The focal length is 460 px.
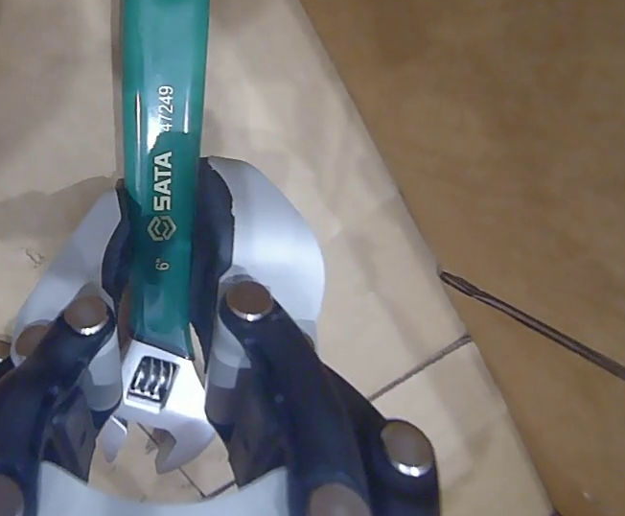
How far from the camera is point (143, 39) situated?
105 mm

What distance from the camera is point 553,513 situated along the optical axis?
0.262 metres

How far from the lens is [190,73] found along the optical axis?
11.0cm

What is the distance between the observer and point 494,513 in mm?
243
